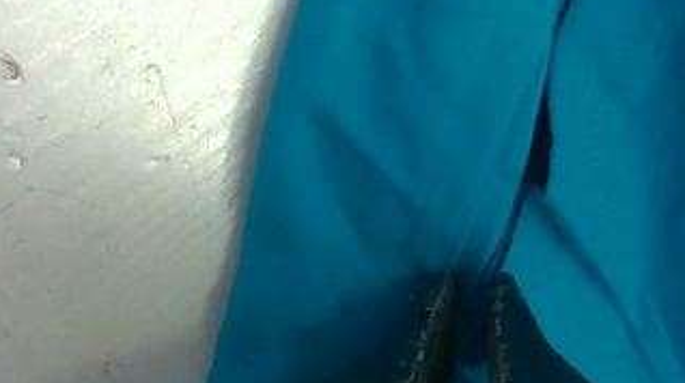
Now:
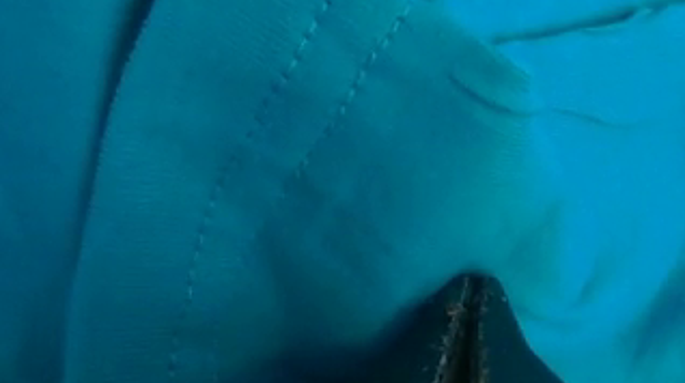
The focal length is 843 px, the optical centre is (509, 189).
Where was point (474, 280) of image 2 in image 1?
moved
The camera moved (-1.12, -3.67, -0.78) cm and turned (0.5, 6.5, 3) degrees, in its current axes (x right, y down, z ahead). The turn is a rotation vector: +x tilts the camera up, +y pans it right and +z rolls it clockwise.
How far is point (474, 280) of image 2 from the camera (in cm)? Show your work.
Match in image 1: it moved, so can't triangulate
Estimated depth ≈ 14.3 cm
